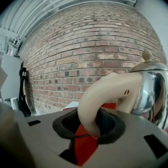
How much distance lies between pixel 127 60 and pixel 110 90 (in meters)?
0.40

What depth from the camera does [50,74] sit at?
0.45 meters

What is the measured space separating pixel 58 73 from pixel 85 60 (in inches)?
10.44

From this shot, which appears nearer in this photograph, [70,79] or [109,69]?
[109,69]

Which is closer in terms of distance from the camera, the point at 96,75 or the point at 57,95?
the point at 96,75

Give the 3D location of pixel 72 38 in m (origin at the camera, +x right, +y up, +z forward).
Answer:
(-0.116, 0.419, 0.361)

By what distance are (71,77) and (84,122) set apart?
354 mm

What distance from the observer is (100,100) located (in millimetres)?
67

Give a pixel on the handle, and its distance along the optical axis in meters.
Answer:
(105,88), 0.065 meters

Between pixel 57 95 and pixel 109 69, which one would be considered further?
pixel 57 95

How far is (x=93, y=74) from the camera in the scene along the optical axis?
34.8 centimetres

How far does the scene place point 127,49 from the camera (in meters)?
0.26

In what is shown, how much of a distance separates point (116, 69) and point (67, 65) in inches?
15.28

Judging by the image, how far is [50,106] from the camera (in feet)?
1.64

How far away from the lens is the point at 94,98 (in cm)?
6.8

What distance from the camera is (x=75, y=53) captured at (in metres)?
0.37

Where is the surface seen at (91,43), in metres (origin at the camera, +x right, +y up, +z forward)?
(0.052, 0.324, 0.326)

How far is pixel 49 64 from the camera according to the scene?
0.45 metres
